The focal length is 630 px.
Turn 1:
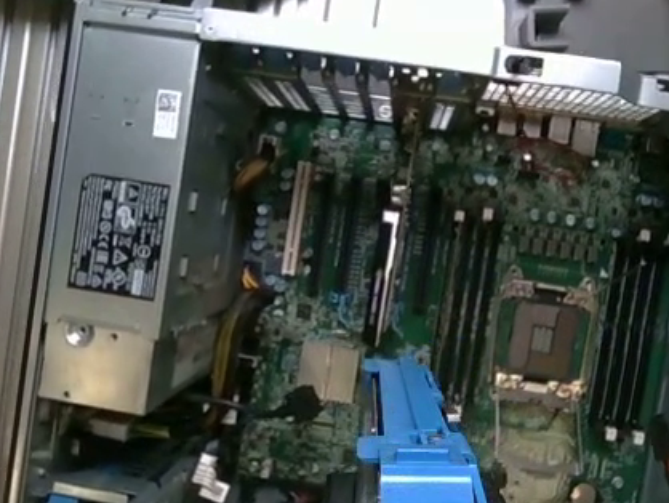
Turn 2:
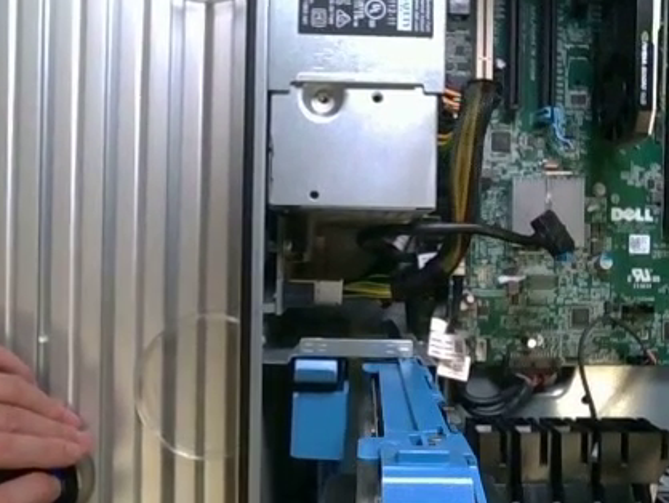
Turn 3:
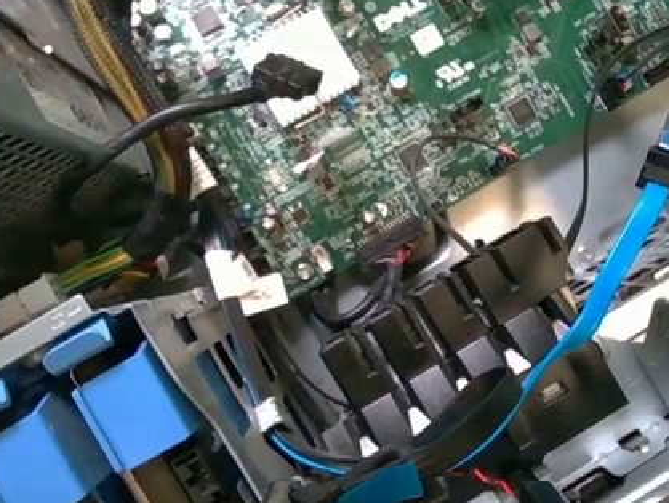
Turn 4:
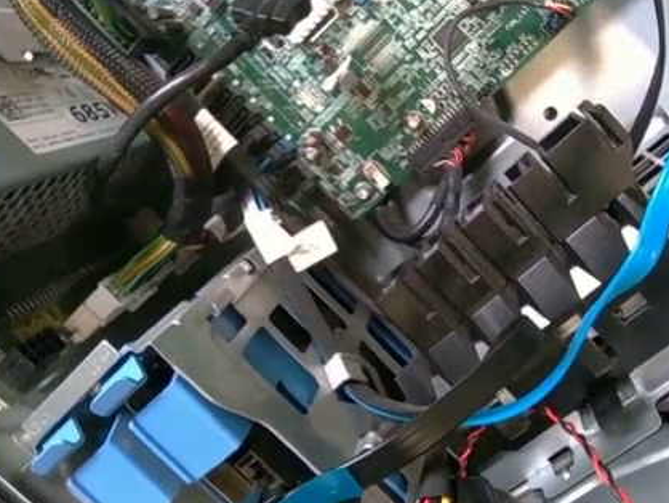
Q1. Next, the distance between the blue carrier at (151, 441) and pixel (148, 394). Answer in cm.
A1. 1.3 cm

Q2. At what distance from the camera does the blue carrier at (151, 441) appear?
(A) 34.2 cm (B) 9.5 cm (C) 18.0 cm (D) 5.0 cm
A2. C

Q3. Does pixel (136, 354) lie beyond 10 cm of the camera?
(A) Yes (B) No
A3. A

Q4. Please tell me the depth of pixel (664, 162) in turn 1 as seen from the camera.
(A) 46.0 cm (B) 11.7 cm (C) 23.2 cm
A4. A

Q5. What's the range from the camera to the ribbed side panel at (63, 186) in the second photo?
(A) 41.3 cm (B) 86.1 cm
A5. A

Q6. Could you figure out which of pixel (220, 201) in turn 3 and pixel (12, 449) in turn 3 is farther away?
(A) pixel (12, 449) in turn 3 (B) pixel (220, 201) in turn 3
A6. B

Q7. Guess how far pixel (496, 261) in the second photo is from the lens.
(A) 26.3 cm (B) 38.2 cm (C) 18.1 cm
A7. B

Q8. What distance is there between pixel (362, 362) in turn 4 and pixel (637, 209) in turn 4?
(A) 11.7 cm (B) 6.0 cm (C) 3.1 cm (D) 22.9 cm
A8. A

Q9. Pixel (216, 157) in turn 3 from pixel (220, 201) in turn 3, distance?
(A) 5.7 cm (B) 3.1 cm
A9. A

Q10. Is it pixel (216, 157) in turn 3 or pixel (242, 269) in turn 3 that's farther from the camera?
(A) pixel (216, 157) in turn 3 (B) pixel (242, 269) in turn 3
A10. A

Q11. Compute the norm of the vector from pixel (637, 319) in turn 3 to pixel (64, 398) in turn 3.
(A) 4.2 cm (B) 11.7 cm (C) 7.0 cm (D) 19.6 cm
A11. D

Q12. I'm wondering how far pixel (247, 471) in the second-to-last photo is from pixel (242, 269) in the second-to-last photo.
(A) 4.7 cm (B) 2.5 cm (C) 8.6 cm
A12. C

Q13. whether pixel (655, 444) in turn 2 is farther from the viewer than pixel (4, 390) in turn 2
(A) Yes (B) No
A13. B

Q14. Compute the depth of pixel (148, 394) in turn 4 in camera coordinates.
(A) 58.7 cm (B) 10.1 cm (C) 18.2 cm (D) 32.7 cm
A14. C

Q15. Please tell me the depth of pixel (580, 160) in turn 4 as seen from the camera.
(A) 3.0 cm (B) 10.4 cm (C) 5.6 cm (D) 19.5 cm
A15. D

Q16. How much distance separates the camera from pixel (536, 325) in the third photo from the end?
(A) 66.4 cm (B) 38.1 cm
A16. B

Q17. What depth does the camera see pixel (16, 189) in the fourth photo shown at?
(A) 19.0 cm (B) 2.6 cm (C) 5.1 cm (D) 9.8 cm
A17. A

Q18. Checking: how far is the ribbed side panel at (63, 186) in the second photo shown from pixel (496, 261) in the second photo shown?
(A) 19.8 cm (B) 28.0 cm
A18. B

